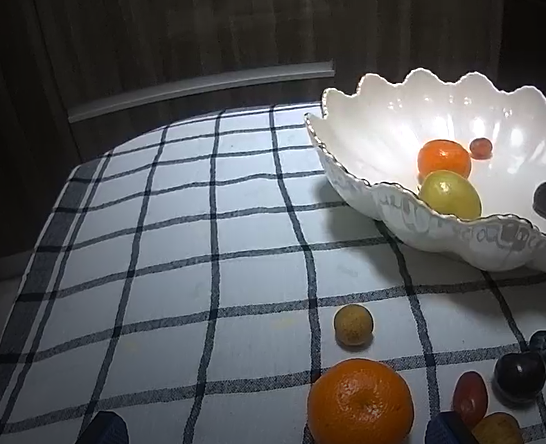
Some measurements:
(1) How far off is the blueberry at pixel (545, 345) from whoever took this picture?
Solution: 19 cm.
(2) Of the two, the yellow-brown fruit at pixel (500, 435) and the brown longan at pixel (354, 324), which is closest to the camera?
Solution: The yellow-brown fruit.
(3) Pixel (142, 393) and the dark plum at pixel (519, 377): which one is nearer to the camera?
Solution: The dark plum at pixel (519, 377).
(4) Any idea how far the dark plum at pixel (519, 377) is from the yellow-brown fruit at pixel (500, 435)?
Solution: 4 cm.
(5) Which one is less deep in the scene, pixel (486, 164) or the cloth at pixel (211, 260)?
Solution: The cloth at pixel (211, 260).
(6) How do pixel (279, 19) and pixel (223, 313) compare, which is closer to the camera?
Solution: Pixel (223, 313).
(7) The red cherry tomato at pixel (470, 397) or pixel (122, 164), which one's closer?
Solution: The red cherry tomato at pixel (470, 397).
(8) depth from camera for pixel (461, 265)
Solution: 27 cm.
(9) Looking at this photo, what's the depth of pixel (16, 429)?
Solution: 19 cm.
